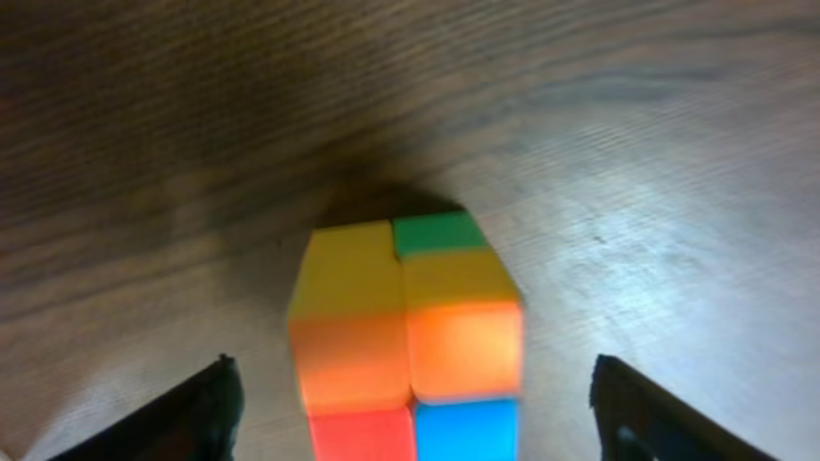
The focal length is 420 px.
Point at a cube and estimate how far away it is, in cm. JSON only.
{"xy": [465, 430], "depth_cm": 9.4}
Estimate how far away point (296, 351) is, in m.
0.08
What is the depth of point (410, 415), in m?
0.09
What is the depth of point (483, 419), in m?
0.09
